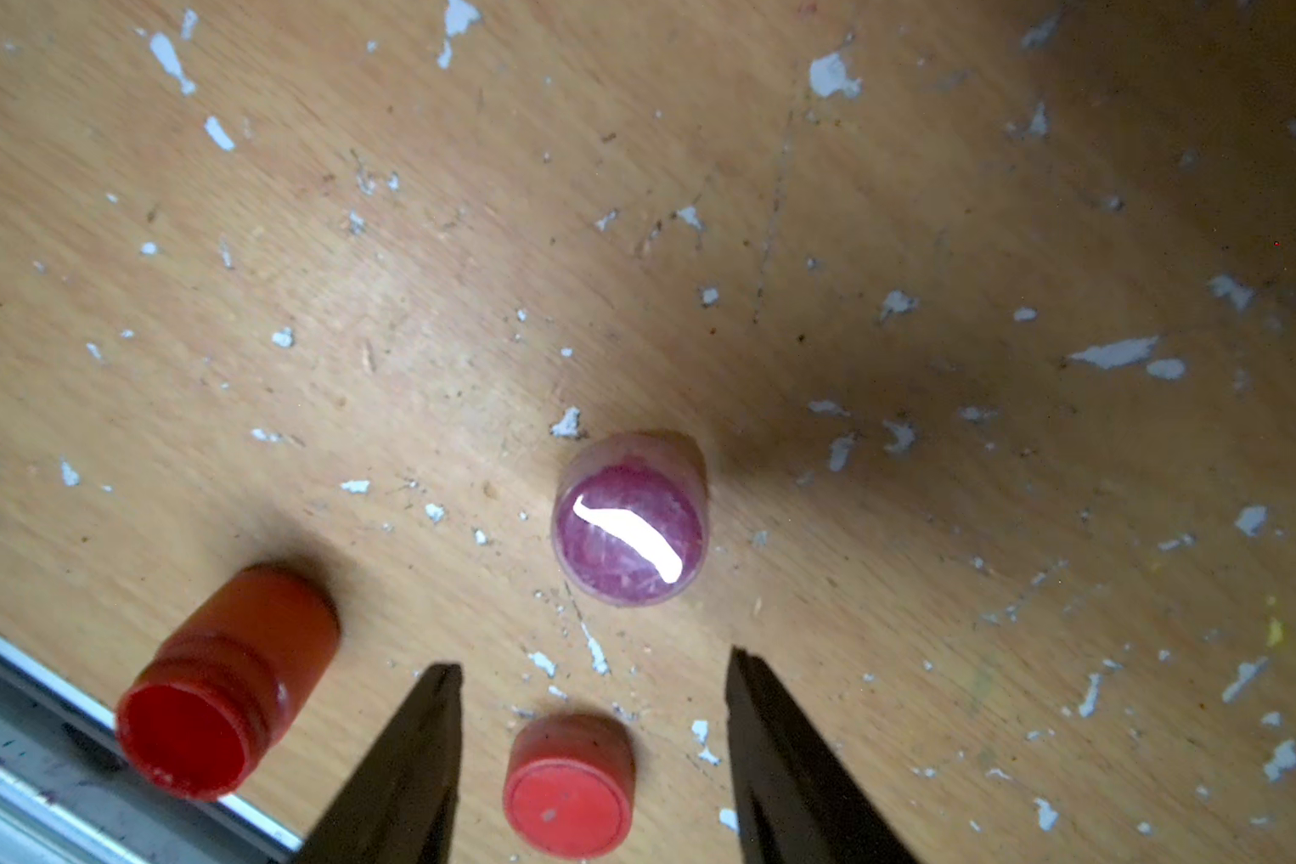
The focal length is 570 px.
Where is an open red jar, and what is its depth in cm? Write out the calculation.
Position in the image: (231, 701)
Edge pixels: (173, 633), (289, 724)
Apparent size = √((289 − 173)² + (724 − 633)²) = 147 px
Actual size ≈ 3.1 cm
Distance from the camera = focal length × actual size / apparent size = 570 × 3.1 / 147 = 12.0 cm
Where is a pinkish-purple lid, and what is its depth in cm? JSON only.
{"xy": [630, 518], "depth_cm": 11.3}
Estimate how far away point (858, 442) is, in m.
0.119
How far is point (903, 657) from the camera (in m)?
0.132
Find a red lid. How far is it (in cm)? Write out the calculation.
Position in the image: (571, 788)
Edge pixels: (505, 779), (634, 790)
Apparent size = √((634 − 505)² + (790 − 779)²) = 129 px
Actual size ≈ 3.2 cm
Distance from the camera = focal length × actual size / apparent size = 570 × 3.2 / 129 = 14.1 cm
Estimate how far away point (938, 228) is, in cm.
10.5
